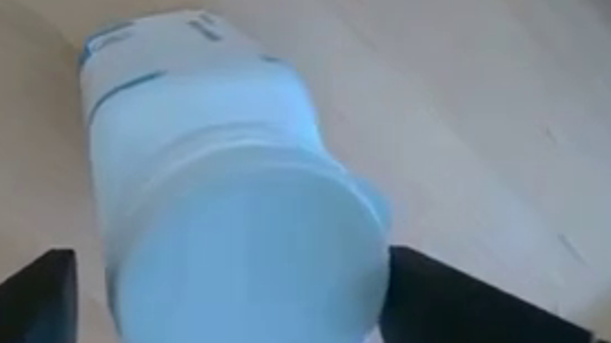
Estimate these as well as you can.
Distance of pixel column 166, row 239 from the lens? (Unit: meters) 0.088 meters
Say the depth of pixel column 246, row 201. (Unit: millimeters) 89 millimeters
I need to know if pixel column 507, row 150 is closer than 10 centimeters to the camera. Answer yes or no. No
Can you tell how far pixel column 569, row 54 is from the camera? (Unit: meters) 0.200 meters
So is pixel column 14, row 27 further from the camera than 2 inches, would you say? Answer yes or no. Yes
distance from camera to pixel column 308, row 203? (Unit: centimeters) 9.2 centimeters
